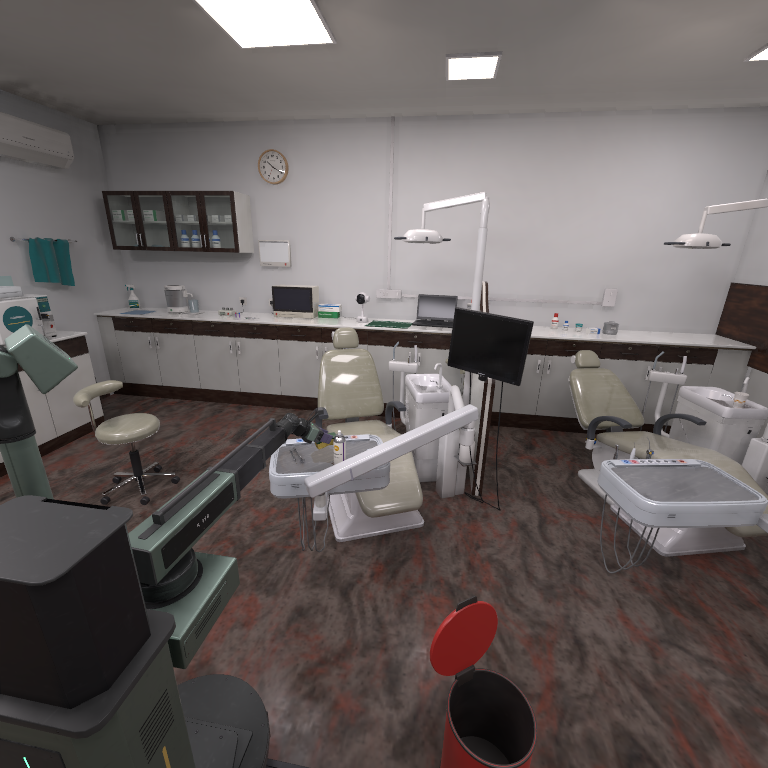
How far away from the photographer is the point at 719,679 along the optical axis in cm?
152.2

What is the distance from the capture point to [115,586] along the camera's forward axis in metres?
0.62

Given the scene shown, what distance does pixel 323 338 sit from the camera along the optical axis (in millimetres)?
3727

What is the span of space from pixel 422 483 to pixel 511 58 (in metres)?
2.84

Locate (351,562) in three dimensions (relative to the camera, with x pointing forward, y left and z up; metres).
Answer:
(2.054, 0.175, -0.960)

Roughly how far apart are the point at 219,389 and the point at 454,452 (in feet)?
9.04

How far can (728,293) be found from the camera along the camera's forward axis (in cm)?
348.4

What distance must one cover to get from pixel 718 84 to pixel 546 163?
116.2 cm

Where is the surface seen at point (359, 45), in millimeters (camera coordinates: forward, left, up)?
(2288, 147, 2027)

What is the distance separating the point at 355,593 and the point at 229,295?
3.50 meters

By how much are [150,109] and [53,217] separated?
4.393 feet

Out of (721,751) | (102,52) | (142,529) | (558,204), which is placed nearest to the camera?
(142,529)

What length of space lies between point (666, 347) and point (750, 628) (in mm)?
2223

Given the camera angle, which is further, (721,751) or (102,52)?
(102,52)

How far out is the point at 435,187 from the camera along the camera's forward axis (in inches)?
141.57

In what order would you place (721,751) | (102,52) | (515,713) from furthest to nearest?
(102,52)
(721,751)
(515,713)

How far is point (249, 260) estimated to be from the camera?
13.436 ft

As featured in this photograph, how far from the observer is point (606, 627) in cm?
172.5

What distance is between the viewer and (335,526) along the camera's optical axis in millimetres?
2279

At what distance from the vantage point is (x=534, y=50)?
7.543 ft

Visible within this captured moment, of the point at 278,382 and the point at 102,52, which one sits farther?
the point at 278,382

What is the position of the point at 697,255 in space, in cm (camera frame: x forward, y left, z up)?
(344.0, -282.2, 115.7)

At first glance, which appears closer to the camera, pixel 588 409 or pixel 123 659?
pixel 123 659
